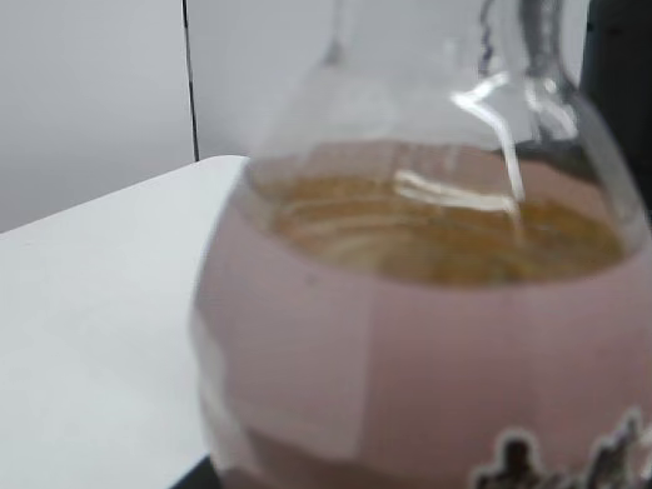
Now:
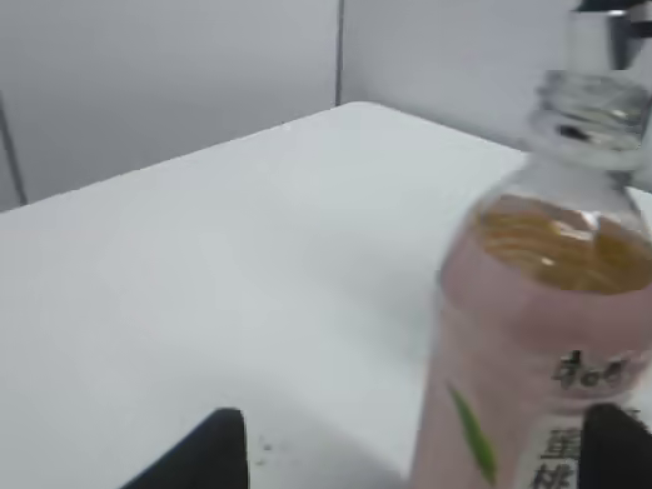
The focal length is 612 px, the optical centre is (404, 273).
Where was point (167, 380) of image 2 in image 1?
out of view
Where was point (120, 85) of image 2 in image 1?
out of view
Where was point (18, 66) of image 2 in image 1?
out of view
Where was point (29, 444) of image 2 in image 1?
out of view
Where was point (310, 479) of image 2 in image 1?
out of view
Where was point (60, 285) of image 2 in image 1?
out of view
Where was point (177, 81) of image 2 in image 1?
out of view
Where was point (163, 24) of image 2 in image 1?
out of view
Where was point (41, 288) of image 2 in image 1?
out of view
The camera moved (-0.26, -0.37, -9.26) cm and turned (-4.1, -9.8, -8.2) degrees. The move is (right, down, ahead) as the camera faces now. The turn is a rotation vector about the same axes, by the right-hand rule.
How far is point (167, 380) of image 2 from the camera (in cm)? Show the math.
Match in image 1: out of view, so can't triangulate
Estimated depth: about 32.8 cm
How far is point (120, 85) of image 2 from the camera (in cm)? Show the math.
Match in image 1: out of view, so can't triangulate
Estimated depth: about 57.3 cm
